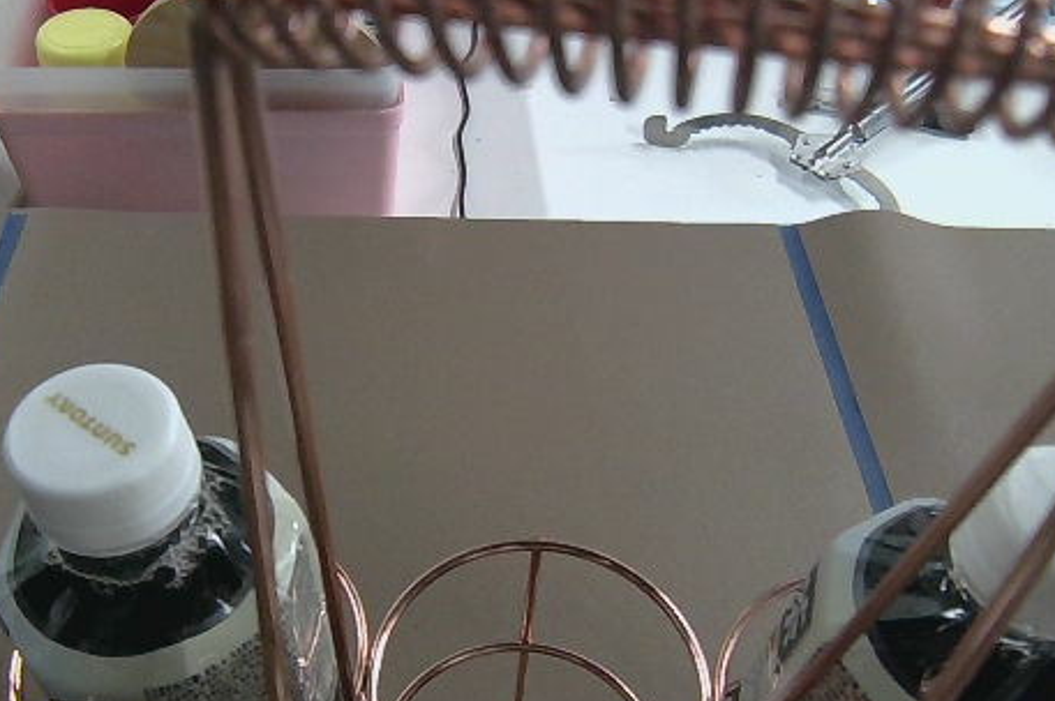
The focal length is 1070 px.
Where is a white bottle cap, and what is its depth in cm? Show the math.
Location: (100, 443)
Edge pixels: (63, 372), (143, 546)
Size in pixels = √((143 − 63)² + (546 − 372)²) = 192 px
Physical size ≈ 3.4 cm
Depth = focal length × physical size ÷ size in pixels = 1070 × 3.4 ÷ 192 = 18.9 cm
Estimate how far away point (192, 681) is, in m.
0.204
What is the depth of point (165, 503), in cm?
18.6
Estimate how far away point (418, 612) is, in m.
0.410
